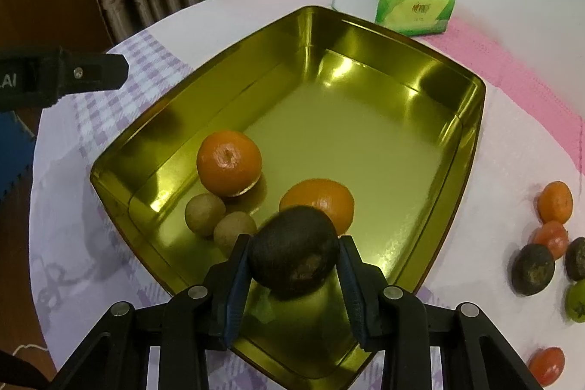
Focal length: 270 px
The dark wrinkled fruit at 293,253 is the goal; which way does the green tissue pack move relative to the camera: farther or closer?
[A] closer
[B] farther
A
which way does the green tissue pack need to move to get to the dark wrinkled fruit at 293,253? left or right?
[A] right
[B] left
B
is a 6 centimetres opening between the fingers wide enough for the dark wrinkled fruit at 293,253?
[A] No
[B] Yes
B
Say whether the dark wrinkled fruit at 293,253 appears up or down from the green tissue pack in the image.
[A] down
[B] up
A
